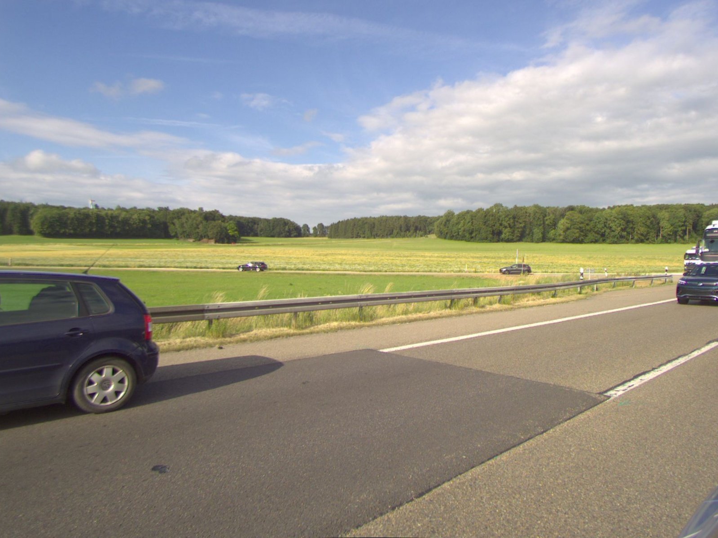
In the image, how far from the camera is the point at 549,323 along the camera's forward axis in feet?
38.0

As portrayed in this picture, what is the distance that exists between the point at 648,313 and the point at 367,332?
9.52 metres

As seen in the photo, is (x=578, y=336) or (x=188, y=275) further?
(x=188, y=275)

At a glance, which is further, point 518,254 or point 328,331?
point 518,254

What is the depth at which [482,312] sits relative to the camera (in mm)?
14175

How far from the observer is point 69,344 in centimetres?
443

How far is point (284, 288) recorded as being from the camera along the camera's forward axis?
1693 inches

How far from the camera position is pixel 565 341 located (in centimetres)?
863

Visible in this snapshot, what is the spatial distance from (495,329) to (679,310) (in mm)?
8039

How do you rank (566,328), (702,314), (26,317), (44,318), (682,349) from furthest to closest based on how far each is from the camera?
(702,314) → (566,328) → (682,349) → (26,317) → (44,318)

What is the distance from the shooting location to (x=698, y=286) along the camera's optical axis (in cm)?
1659

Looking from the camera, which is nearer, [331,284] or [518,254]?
[331,284]

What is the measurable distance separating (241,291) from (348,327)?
31.1 meters

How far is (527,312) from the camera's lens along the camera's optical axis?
14.0 m

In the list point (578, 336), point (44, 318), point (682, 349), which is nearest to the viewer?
point (44, 318)

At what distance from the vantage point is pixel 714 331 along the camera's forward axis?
9679 millimetres

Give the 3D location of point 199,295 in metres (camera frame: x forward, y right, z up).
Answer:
(35.53, -12.45, -2.00)

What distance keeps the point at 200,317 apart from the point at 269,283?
4217cm

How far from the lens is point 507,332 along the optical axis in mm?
10030

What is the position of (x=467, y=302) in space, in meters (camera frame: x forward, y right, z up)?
(15.07, 3.72, -1.10)

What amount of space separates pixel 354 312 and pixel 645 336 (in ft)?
21.8

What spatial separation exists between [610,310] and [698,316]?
2463 mm

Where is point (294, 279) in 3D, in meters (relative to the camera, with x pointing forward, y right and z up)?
(56.69, -8.16, -1.20)
